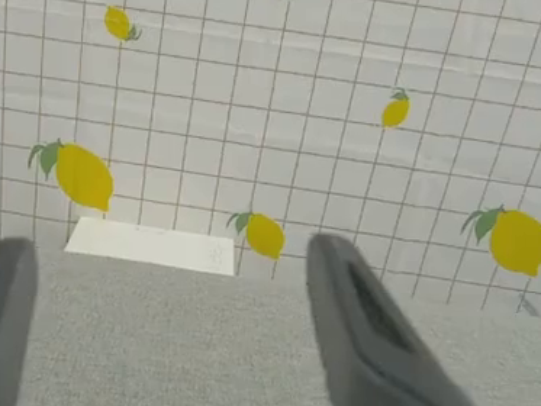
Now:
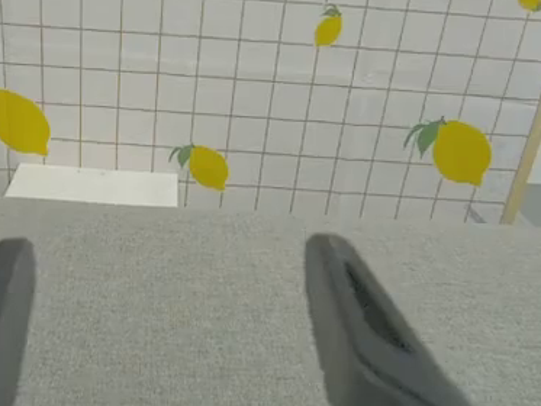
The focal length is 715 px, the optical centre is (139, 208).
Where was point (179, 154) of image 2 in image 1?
[237, 220]
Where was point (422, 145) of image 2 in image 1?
[480, 232]
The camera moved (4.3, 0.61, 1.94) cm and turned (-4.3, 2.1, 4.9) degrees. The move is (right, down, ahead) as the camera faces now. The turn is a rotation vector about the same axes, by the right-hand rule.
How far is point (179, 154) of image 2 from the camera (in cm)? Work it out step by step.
Match in image 1: (237, 220)
Lens distortion: small
With the camera's turn undone = (237, 220) rotated by (4.3, -2.1, -4.9) degrees = (209, 159)
Shift in x = 209 - 179 = 30 px
Pixels from centre = 209 - 139 = 70 px
Depth = (focal length * move right - pixels from centre * move ahead) / shift = (715 * 4.3 - 70 * 1.94) / 30 = (3074.5 - 135.8) / 30 = 2938.7 / 30 = 98.0 cm
